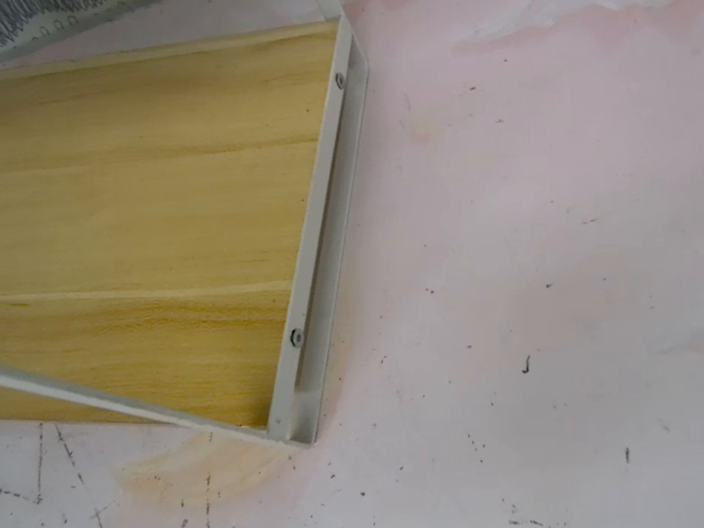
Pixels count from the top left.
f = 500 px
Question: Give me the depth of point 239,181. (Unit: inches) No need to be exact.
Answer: Maybe 10 in.

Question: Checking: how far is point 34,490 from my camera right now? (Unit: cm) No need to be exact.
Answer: The camera is 28 cm from point 34,490.

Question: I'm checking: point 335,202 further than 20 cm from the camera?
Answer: Yes

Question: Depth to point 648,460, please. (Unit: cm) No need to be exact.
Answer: Point 648,460 sits about 17 cm away.

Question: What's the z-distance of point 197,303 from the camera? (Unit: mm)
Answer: The camera is 240 mm from point 197,303.

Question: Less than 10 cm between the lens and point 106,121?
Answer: No

